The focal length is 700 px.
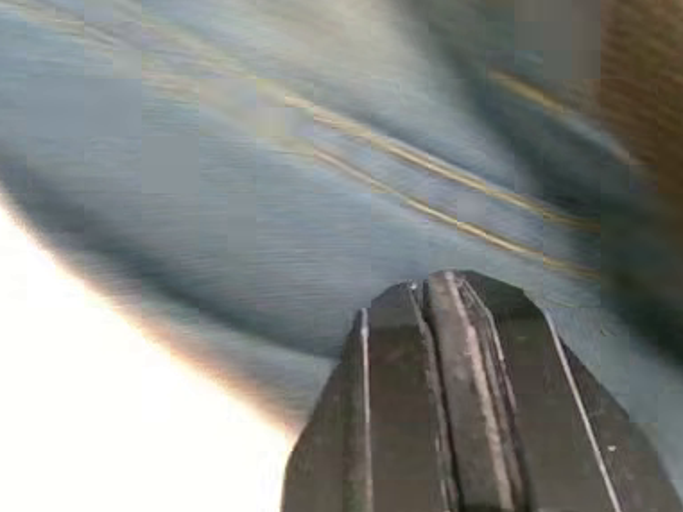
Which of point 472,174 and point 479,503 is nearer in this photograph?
point 479,503

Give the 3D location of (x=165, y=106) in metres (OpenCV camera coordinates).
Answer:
(-0.026, -0.022, 0.106)

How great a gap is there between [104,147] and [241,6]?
0.033 m

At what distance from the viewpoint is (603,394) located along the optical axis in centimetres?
6.6

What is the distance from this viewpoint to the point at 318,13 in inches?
4.54

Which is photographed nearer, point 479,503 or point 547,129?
point 479,503

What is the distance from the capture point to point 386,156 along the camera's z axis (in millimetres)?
110

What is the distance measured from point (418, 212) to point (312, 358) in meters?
0.027

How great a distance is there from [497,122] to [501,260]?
2.2 cm

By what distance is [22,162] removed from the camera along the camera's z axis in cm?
10.2

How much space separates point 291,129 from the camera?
0.357 feet

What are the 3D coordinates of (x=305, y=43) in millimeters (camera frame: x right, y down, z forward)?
(-6, -34, 114)

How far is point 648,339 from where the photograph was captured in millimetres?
105

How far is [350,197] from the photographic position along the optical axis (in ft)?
0.349

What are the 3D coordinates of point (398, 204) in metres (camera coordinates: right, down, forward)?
(0.009, -0.008, 0.107)

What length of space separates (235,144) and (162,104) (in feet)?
0.040

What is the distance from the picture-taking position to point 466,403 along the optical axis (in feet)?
0.211

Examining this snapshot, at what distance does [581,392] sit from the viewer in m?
0.066

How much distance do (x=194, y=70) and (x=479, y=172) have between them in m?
0.047

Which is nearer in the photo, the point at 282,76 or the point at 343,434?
the point at 343,434

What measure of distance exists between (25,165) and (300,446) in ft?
0.208
